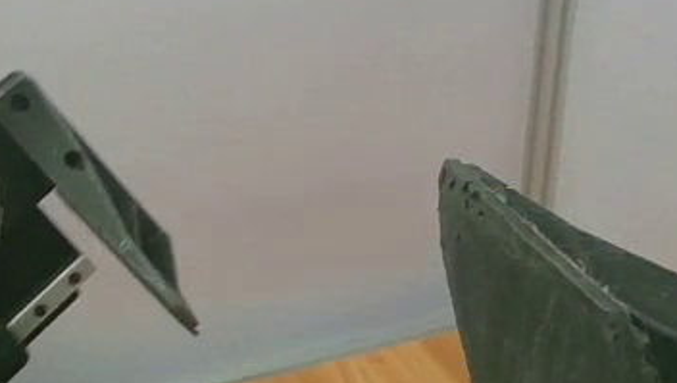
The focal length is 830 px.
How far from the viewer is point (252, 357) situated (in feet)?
3.403

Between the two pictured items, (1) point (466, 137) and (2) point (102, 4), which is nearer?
(2) point (102, 4)

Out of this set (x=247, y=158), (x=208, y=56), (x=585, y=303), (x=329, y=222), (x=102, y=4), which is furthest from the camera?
(x=329, y=222)

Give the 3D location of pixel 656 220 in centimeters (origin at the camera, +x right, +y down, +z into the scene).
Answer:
(33.6, 2.7, 93.1)

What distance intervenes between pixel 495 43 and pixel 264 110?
290mm

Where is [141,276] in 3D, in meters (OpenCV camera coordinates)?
(-0.075, 0.032, 0.315)

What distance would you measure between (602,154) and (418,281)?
0.908 feet

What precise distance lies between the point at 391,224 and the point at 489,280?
2.993ft

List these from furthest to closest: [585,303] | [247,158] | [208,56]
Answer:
1. [247,158]
2. [208,56]
3. [585,303]

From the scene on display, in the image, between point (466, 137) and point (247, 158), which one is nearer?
point (247, 158)

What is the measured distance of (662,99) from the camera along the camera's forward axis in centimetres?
88.7

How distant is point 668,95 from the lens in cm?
87.9

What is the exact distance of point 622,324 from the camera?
8.2 centimetres

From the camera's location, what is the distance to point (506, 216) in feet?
0.384

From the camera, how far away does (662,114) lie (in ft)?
2.926

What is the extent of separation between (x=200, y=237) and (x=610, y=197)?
470mm

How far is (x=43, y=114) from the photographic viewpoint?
0.322 metres

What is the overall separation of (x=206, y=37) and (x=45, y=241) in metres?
0.505

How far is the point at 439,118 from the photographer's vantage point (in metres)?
0.996

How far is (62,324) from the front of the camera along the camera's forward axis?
912 millimetres

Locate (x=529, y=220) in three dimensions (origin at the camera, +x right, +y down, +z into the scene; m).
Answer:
(0.025, 0.003, 0.113)

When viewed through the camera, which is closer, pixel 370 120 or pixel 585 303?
pixel 585 303

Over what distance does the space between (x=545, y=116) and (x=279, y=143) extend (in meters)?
0.340
